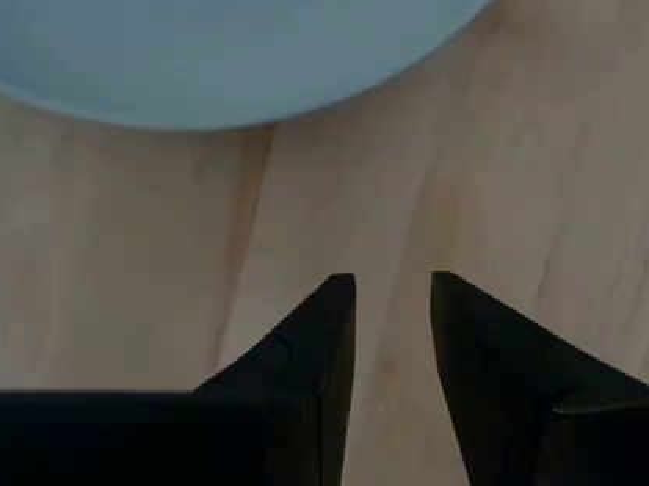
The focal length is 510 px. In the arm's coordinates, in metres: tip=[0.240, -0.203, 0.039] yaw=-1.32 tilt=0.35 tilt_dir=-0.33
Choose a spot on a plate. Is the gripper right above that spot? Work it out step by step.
Plate: at (141, 24)
Going straight down, the gripper lands at: (357, 262)
Offset right in the picture ≈ -0.059 m
Offset up in the picture ≈ 0.067 m
Picture right, in the arm's axes = (cos(yaw), sin(yaw)) = (cos(-1.32), sin(-1.32)) = (0.248, -0.969)
Picture up, in the arm's axes = (-sin(yaw), cos(yaw)) = (0.969, 0.248)
Move = offset right · picture right + offset up · picture up = -0.059 · (0.248, -0.969) + 0.067 · (0.969, 0.248) = (0.050, 0.074) m
Target = tip + move = (0.240, -0.203) + (0.050, 0.074) = (0.290, -0.129) m
Length of the move = √(0.050² + 0.074²) = 0.089 m
Lined up (within 0.02 m)? 0.089 ≥ 0.02, so no
